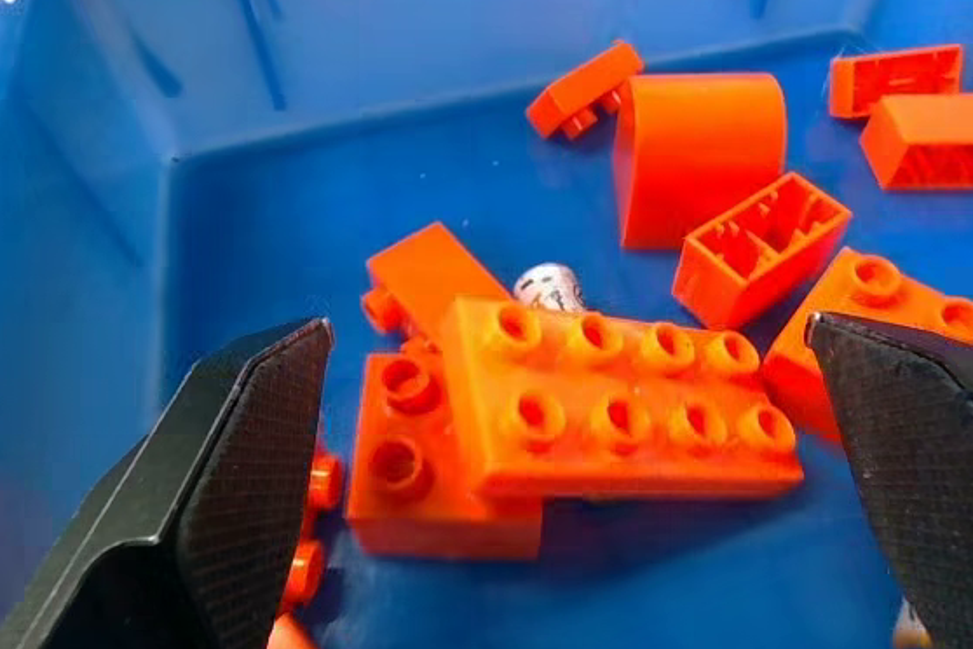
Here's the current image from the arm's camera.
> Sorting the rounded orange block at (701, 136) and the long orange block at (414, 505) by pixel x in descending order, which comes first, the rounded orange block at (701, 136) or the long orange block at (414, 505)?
the rounded orange block
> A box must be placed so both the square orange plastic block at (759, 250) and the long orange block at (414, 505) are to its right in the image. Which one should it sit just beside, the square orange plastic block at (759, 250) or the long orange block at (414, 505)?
the long orange block
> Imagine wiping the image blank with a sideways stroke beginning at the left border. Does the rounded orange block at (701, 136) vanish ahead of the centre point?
no
